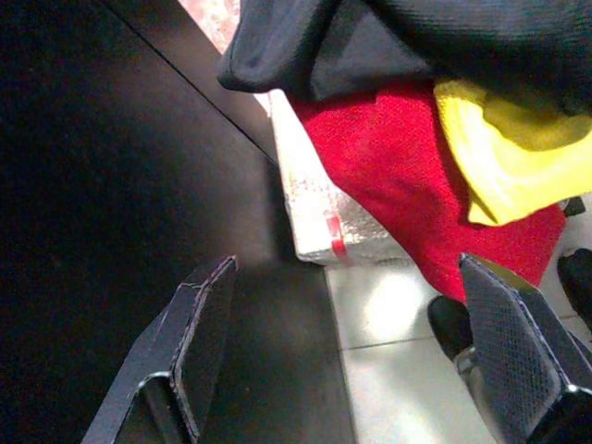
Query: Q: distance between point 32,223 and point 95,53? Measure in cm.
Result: 12.3 cm
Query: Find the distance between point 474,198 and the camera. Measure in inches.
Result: 5.7 in
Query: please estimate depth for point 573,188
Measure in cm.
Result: 13.3 cm
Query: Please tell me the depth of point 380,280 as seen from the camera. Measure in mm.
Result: 663 mm
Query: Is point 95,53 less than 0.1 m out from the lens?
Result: no
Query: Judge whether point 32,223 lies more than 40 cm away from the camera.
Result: no
